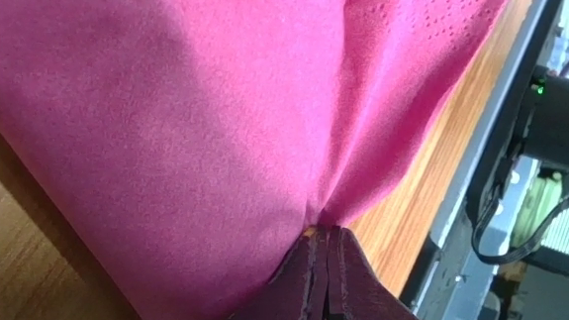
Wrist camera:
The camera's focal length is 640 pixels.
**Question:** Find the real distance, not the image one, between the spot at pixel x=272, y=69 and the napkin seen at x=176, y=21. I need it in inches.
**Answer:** ~1.0 in.

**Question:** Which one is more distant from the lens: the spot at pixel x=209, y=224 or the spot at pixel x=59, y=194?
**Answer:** The spot at pixel x=209, y=224.

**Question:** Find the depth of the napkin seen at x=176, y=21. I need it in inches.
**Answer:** ~3.0 in.

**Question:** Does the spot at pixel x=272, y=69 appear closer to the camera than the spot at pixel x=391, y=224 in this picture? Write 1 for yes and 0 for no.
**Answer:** 1

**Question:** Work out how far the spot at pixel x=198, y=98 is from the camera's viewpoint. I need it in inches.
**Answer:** ~3.3 in.

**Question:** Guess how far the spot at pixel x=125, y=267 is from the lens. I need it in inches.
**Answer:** ~3.6 in.

